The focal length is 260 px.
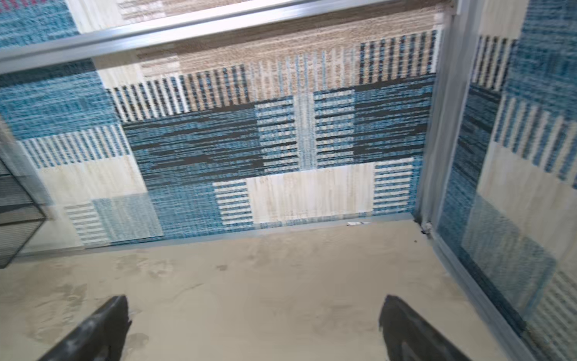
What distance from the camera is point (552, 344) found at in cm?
36.6

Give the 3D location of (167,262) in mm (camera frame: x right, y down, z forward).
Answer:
(-240, 152, 497)

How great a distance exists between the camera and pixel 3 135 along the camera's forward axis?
0.42 metres

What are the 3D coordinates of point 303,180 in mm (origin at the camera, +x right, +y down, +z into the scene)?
(28, -1, 534)

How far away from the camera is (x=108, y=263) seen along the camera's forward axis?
1.653ft

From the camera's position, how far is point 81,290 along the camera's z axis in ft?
1.50

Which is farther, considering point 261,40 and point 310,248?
point 310,248

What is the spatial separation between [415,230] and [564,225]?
0.21 m

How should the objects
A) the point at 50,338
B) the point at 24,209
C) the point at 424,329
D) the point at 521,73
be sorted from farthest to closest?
the point at 24,209 → the point at 50,338 → the point at 521,73 → the point at 424,329

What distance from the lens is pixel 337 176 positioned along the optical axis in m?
0.54

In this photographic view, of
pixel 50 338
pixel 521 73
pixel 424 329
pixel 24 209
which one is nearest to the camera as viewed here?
pixel 424 329

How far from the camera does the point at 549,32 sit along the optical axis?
301mm

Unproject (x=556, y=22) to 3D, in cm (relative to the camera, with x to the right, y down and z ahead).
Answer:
(26.8, -15.0, 29.3)

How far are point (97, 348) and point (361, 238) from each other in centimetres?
48.2

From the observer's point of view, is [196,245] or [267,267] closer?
[267,267]

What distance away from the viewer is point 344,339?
37.4 cm

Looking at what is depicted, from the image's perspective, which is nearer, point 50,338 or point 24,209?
point 50,338

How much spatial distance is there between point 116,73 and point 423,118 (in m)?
0.53

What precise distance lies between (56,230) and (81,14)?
1.482ft

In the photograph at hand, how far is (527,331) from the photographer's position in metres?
0.40

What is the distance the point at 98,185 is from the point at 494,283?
0.71 m

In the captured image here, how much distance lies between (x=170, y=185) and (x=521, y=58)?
56.4 centimetres

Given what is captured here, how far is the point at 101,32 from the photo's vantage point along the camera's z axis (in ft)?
1.10
